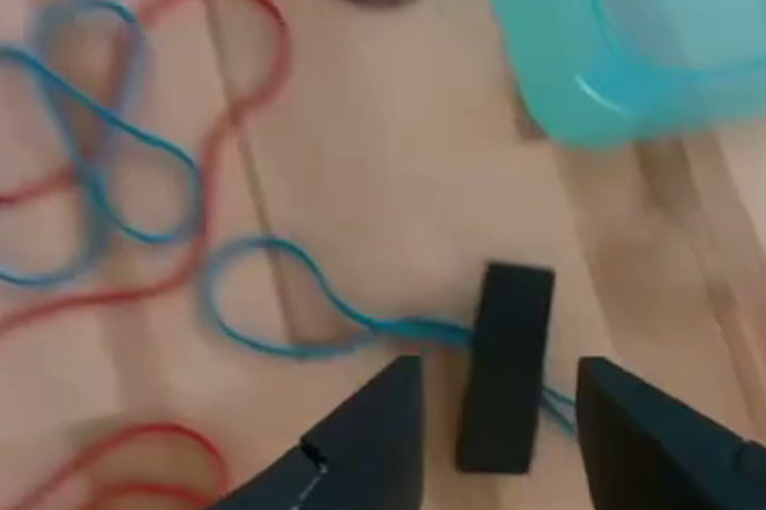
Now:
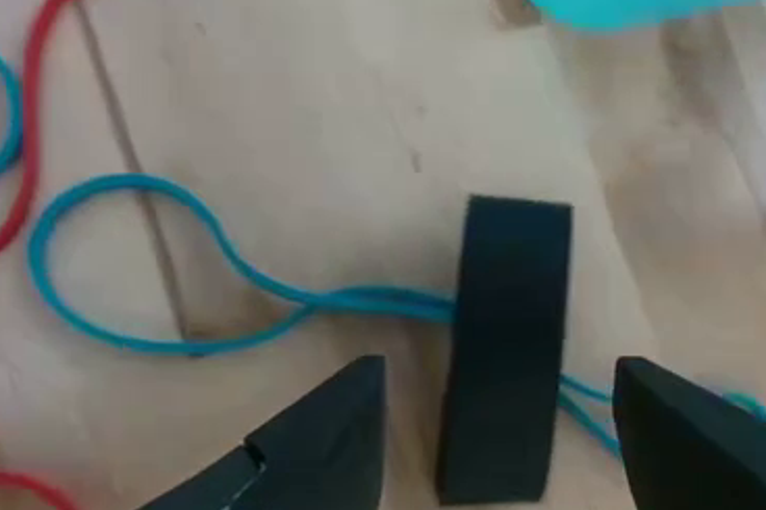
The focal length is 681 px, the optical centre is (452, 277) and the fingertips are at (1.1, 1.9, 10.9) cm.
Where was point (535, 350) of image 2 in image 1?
[524, 365]
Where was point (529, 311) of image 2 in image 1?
[522, 339]
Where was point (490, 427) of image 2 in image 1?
[493, 418]
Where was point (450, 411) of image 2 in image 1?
[467, 407]
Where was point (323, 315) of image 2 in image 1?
[385, 336]
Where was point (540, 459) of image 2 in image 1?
[526, 441]
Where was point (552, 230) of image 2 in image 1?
[541, 286]
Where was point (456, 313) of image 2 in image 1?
[474, 340]
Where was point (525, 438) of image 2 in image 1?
[516, 425]
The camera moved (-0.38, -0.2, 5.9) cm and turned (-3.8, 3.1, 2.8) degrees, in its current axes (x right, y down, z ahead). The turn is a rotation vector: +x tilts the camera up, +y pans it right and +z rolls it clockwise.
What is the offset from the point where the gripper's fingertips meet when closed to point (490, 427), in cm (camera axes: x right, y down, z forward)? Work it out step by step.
Same point in image 1: (493, 418)
Lens distortion: small
Without the rotation = (493, 418) rotated by (3.8, -3.1, -2.8) degrees = (462, 370)
Parallax in y = 370 - 427 = -57 px
Pixels from centre = 370 - 277 = 93 px
Depth = (focal length * move down - pixels from centre * move ahead) / parallax = (681 * (-0.2) - 93 * 5.9) / (-57) = (-136.2 - 548.7) / (-57) = -684.9 / (-57) = 12.0 cm
Right of the camera = (x - centre x) * depth / focal length = (490 - 452) * 12.0 / 681 = 0.7 cm
Down from the camera = (y - centre y) * depth / focal length = (427 - 277) * 12.0 / 681 = 2.6 cm
From the fingertips = (right, down, depth) - fingertips = (0.7, 2.6, 12.0) - (1.1, 1.9, 10.9) = (-0.4, 0.7, 1.1) cm
Between the fingers? maybe
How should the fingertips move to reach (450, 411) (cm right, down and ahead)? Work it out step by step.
Same point in image 1: (467, 407)
Lens distortion: small
Without the rotation = (467, 407) rotated by (3.8, -3.1, -2.8) degrees = (435, 361)
Parallax in y = 361 - 411 = -50 px
Pixels from centre = 361 - 277 = 84 px
Depth = (focal length * move down - pixels from centre * move ahead) / parallax = (681 * (-0.2) - 84 * 5.9) / (-50) = (-136.2 - 495.6) / (-50) = -631.8 / (-50) = 12.6 cm
Right of the camera = (x - centre x) * depth / focal length = (450 - 452) * 12.6 / 681 = 0.0 cm
Down from the camera = (y - centre y) * depth / focal length = (411 - 277) * 12.6 / 681 = 2.5 cm
From the fingertips = (right, down, depth) - fingertips = (0.0, 2.5, 12.6) - (1.1, 1.9, 10.9) = (-1.1, 0.6, 1.7) cm
Between the fingers? maybe
